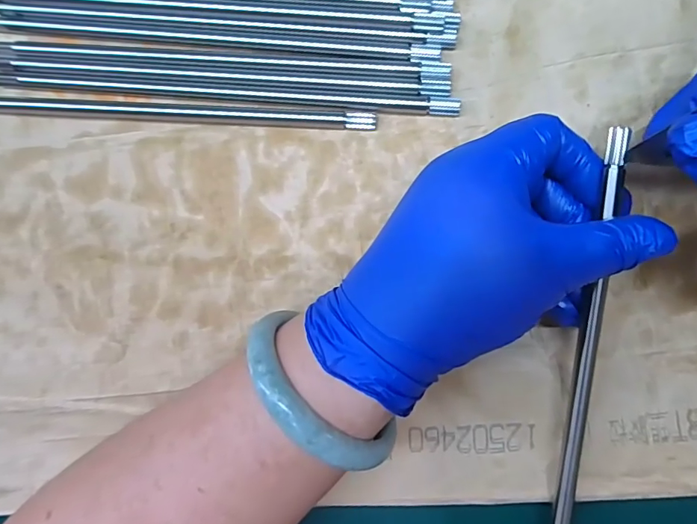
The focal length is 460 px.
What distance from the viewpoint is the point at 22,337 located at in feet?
0.797

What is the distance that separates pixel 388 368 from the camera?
0.473 feet

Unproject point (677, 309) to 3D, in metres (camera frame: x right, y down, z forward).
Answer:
(0.143, 0.020, 0.192)

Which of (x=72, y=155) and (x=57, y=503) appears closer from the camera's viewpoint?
(x=57, y=503)

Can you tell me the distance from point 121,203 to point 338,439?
16.2 centimetres

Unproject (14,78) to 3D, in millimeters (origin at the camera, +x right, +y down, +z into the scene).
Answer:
(-171, -96, 240)

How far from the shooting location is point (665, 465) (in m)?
0.196

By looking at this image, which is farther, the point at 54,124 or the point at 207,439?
the point at 54,124

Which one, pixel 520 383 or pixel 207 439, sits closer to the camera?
pixel 207 439

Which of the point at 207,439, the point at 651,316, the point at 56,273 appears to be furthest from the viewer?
the point at 56,273

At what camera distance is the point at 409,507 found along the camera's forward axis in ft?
0.707

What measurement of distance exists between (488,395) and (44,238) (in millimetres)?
223

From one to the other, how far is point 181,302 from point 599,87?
20.7 centimetres

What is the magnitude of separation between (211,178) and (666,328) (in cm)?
21.9

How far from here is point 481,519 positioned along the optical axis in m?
0.219

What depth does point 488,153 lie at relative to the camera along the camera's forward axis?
0.154 metres

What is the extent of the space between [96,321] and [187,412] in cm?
9.0

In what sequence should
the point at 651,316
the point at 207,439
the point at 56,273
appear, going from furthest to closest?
1. the point at 56,273
2. the point at 651,316
3. the point at 207,439

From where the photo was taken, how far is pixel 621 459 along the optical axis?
197 millimetres

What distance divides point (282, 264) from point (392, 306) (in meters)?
0.087

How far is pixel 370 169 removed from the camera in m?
0.210

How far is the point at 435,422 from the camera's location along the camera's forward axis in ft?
0.699

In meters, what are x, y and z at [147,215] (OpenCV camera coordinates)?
(-0.098, -0.025, 0.234)
